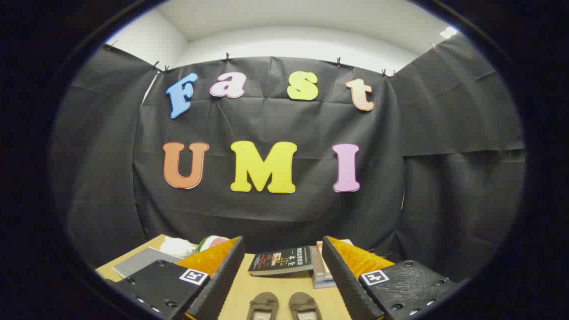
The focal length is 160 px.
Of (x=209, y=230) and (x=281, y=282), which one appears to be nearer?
(x=281, y=282)

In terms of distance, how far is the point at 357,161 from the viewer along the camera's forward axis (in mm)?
844

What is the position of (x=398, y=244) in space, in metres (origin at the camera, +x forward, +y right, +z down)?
(0.683, 0.723, 0.615)

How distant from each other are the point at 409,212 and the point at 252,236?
3.080 feet

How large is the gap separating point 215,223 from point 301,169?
59.9 centimetres

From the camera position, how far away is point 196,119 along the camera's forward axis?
862 millimetres

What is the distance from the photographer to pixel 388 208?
0.78m

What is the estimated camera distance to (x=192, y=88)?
34.18 inches

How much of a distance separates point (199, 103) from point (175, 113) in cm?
19.4

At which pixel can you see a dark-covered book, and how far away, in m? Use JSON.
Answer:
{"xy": [281, 261], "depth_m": 0.527}

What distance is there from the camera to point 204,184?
81.4cm

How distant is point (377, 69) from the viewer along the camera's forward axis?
907 mm

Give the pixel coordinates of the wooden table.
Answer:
(275,293)

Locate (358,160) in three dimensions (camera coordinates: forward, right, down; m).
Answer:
(0.845, 0.415, -0.003)

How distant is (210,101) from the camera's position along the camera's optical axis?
877mm

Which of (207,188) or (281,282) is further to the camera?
(207,188)

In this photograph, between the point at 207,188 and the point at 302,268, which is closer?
the point at 302,268

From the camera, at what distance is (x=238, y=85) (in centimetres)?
88.4

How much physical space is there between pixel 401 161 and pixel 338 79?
74.7cm
